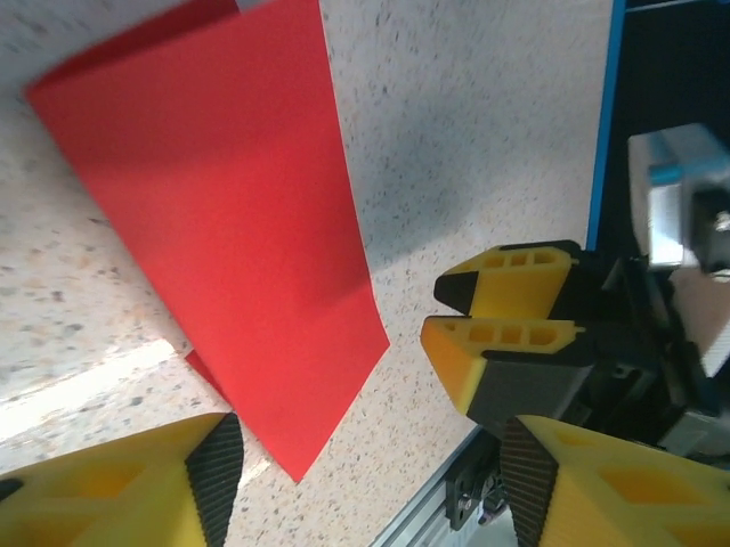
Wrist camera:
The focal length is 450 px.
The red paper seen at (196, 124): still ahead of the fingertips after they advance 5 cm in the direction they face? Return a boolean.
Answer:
true
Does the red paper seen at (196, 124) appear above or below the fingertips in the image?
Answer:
above
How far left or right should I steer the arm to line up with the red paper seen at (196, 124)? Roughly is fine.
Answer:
left: 6 cm
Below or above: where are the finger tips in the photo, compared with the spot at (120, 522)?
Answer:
above
